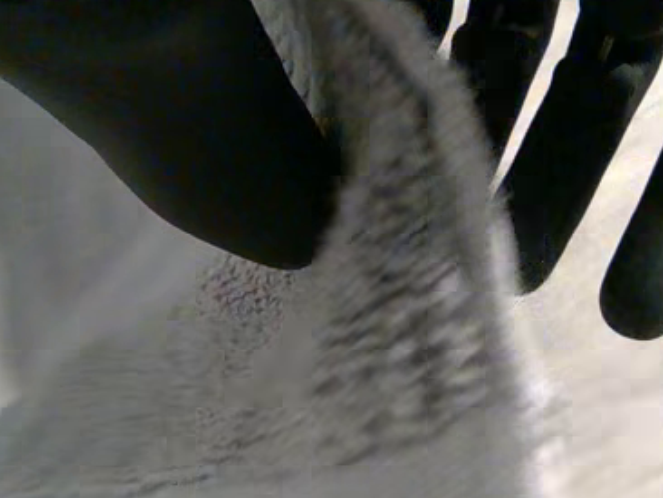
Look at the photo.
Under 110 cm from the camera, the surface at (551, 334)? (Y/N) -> Y
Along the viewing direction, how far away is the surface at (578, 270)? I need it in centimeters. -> 53.0
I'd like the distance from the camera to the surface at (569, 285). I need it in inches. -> 20.7
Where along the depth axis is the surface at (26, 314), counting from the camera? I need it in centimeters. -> 50.2
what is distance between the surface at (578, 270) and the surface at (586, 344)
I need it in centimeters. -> 5.8
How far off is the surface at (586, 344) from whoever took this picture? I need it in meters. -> 0.515
